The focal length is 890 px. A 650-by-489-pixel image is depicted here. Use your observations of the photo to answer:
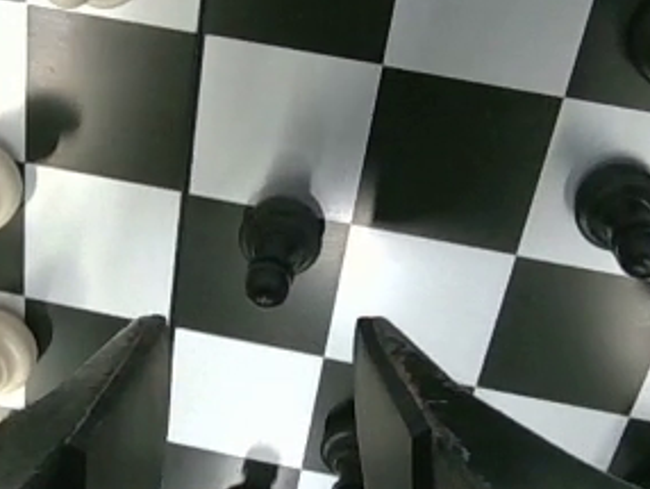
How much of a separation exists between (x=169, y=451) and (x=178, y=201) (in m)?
0.06

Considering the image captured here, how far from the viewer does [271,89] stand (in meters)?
0.16

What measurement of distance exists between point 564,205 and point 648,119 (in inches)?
0.82

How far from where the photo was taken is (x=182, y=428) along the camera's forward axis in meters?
0.20

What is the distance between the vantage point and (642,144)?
0.519ft

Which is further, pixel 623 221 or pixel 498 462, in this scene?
pixel 623 221

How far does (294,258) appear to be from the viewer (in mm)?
163

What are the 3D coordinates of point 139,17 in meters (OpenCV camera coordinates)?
(-0.033, -0.040, 0.155)

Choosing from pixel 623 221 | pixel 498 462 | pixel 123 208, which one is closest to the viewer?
pixel 498 462

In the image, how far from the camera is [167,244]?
177mm

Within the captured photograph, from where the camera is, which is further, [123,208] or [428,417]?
[123,208]

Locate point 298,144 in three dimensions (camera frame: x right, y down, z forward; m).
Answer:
(-0.005, -0.018, 0.164)

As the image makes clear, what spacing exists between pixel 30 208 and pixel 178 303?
3.6 cm

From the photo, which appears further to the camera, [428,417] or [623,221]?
[623,221]

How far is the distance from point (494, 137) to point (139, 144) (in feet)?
0.21

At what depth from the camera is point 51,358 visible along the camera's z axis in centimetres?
19.3

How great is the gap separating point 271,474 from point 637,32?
0.12 m

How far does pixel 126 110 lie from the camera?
16.4 centimetres

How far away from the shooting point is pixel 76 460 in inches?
3.40

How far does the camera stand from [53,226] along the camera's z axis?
17.7cm

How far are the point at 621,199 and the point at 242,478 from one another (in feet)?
0.34

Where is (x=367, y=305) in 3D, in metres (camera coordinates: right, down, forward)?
(0.008, 0.012, 0.179)

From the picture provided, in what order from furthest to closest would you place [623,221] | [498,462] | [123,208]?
[123,208] > [623,221] > [498,462]
